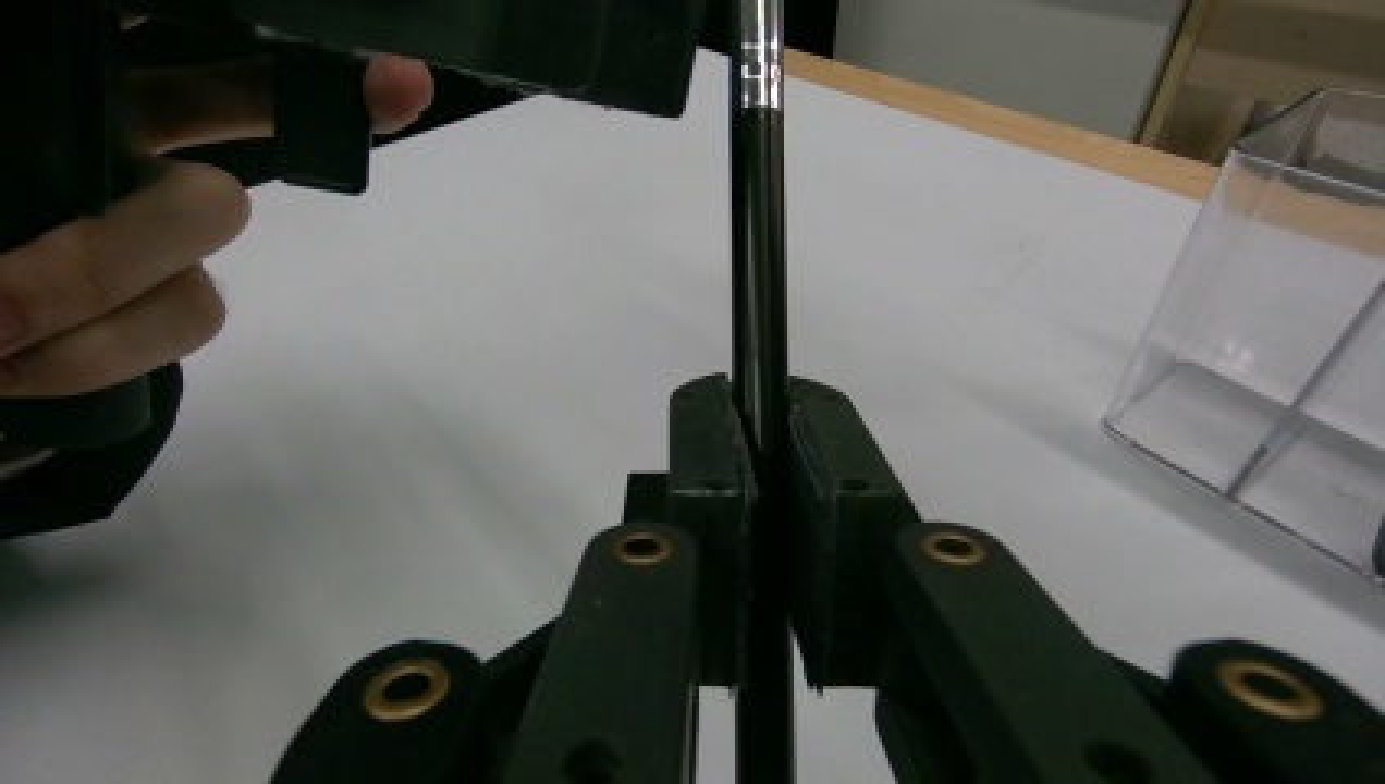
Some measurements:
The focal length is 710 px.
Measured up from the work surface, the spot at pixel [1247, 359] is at 4.8 cm.
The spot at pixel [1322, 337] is 6.3 cm above the work surface.
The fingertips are 10.0 cm off the work surface.
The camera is 18.2 cm above the work surface.
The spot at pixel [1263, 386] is 4.3 cm above the work surface.
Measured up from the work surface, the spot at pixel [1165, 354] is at 3.9 cm.
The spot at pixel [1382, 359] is 6.4 cm above the work surface.
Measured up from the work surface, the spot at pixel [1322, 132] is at 9.2 cm.
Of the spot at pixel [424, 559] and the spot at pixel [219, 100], the spot at pixel [219, 100] is higher.
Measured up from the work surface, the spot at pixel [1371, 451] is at 3.9 cm.
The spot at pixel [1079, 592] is 0.0 cm above the work surface.
